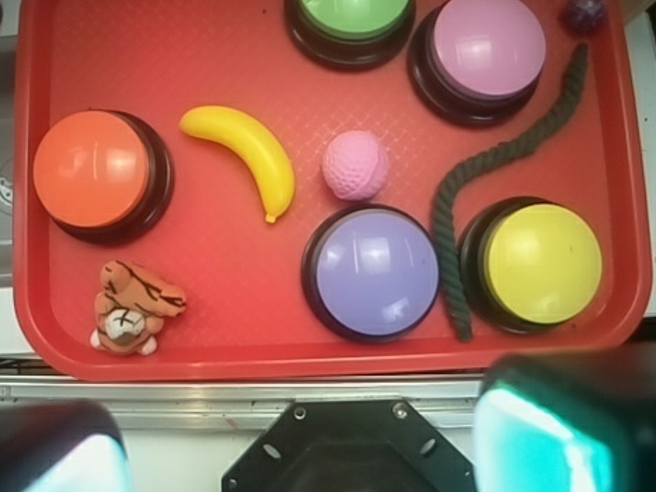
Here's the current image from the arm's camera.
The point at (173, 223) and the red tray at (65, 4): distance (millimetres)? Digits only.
178

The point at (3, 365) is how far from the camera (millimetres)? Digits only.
291

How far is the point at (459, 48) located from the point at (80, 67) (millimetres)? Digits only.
250

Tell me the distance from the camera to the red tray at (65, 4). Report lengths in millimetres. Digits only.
311

